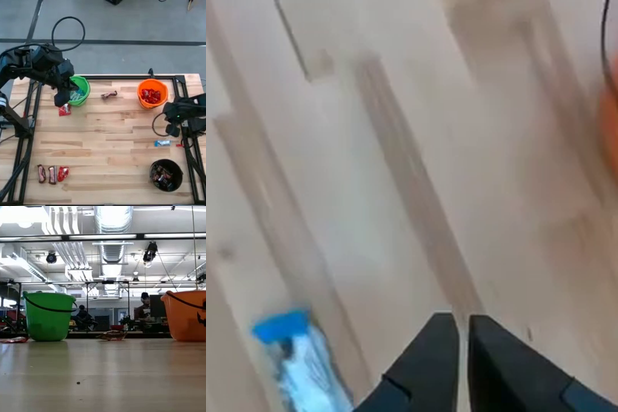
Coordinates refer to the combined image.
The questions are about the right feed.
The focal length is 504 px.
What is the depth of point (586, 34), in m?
0.29
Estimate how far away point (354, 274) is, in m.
0.28
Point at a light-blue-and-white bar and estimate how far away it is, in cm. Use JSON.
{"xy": [301, 369], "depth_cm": 26.1}
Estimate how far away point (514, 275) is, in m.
0.28
